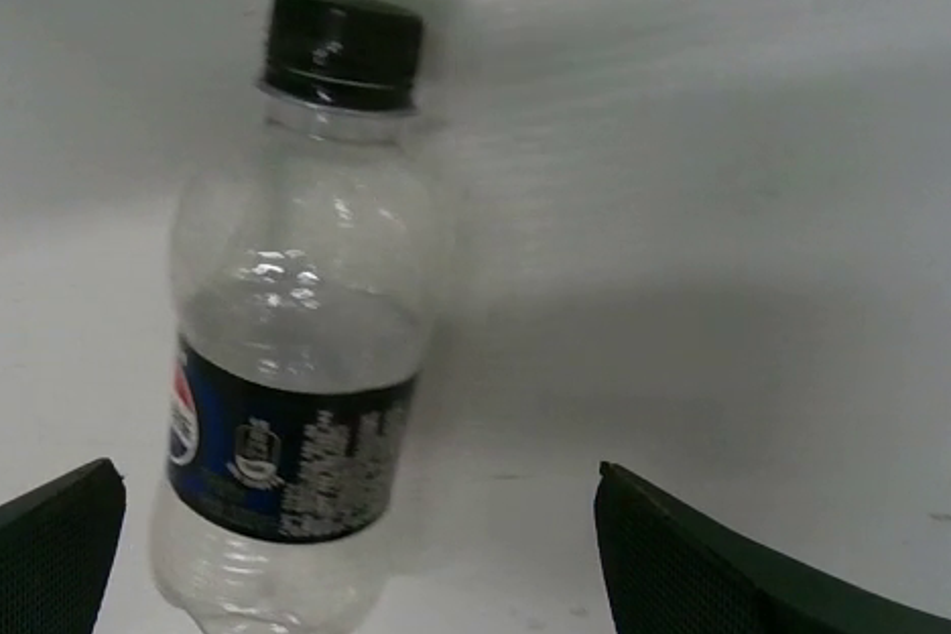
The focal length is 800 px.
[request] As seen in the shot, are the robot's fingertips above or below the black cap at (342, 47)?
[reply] below
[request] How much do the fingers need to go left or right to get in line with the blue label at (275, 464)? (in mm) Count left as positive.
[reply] +18
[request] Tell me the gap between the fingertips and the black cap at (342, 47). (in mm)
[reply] 79
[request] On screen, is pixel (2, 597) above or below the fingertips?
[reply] below
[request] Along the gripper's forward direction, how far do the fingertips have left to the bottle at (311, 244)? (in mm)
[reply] 41
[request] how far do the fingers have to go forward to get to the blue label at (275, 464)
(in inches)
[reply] 0.5
